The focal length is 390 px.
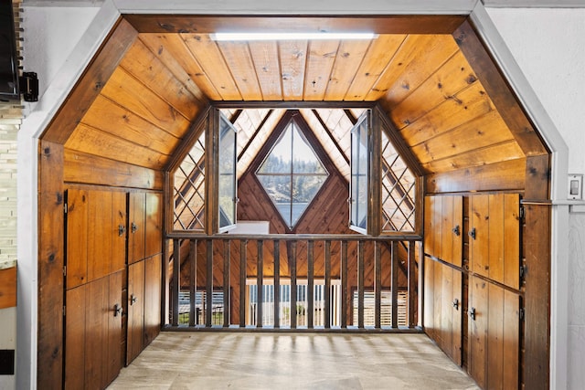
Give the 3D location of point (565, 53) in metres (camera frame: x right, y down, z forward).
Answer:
(0.99, -0.51, 1.43)

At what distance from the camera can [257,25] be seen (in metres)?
1.45

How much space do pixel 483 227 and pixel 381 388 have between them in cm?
106

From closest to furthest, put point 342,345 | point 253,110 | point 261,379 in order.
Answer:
1. point 261,379
2. point 342,345
3. point 253,110

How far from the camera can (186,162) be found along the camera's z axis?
337 centimetres

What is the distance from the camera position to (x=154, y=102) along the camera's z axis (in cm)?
227

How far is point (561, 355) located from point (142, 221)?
2337 millimetres

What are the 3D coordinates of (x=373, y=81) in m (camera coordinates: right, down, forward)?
(0.52, -0.73, 2.54)

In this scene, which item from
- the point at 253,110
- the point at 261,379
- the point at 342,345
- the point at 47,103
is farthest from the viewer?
the point at 253,110

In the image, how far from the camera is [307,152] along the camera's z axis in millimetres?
5727

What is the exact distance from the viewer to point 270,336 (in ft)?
9.87

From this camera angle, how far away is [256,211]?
19.0 feet

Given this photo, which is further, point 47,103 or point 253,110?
point 253,110

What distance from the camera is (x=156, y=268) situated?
9.66ft

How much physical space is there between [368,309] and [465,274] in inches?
152

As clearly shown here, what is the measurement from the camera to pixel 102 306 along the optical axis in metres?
2.07

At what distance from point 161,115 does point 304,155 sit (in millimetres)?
3435

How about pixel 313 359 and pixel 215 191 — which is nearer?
pixel 313 359

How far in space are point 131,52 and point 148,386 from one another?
1773 millimetres

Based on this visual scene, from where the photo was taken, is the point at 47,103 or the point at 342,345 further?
the point at 342,345

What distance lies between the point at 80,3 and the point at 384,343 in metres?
2.69

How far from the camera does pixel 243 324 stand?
10.3 feet

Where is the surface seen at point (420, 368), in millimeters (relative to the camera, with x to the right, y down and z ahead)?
(794, 1081, 2453)
